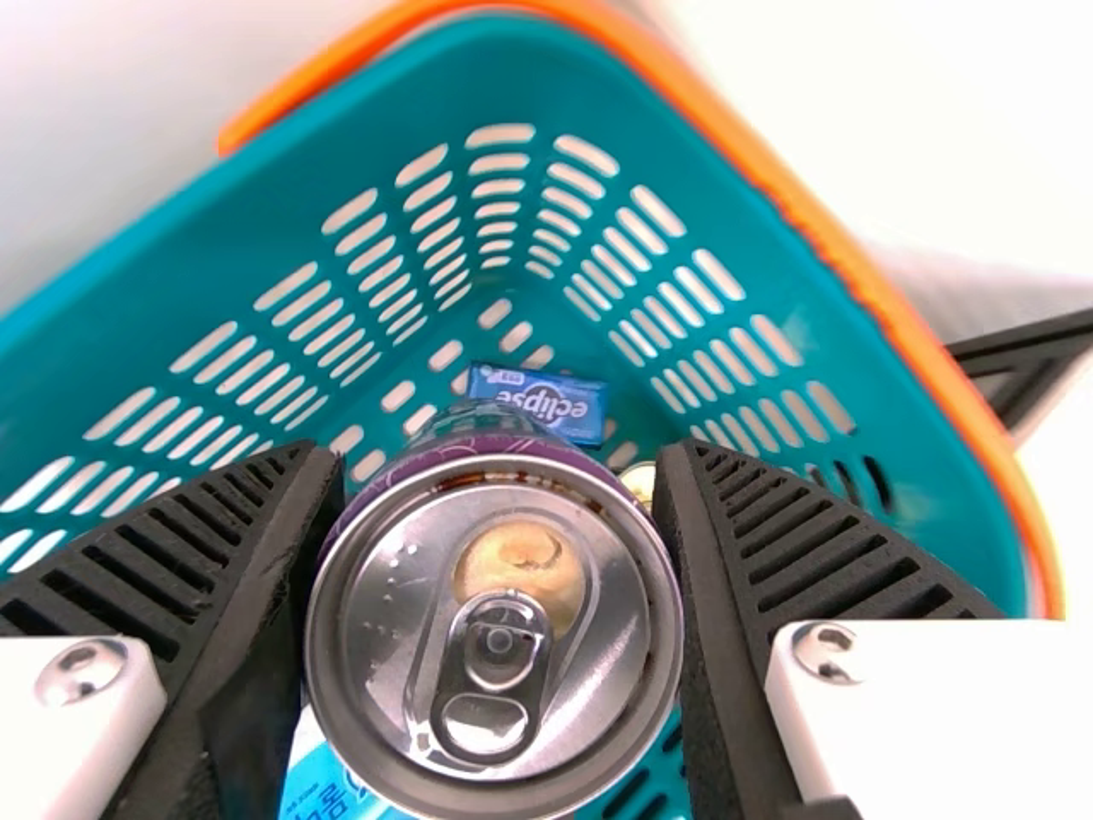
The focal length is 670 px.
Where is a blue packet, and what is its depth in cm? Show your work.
Location: (567, 405)
Endpoints: (468, 391), (605, 416)
Span in the image = √((605 - 468)² + (416 - 391)²) = 139 px
True span ≈ 7.5 cm
Distance = focal length × true span / span in the image = 670 × 7.5 / 139 = 36.2 cm
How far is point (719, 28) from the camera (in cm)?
35.5
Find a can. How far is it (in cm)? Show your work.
Location: (496, 631)
Endpoints: (335, 528), (653, 738)
Span in the image = √((653 - 335)² + (738 - 528)²) = 381 px
True span ≈ 5.6 cm
Distance = focal length × true span / span in the image = 670 × 5.6 / 381 = 9.8 cm
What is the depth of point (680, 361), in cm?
32.6
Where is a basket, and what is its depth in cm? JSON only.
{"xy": [525, 192], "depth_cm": 28.5}
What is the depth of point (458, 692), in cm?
9.3
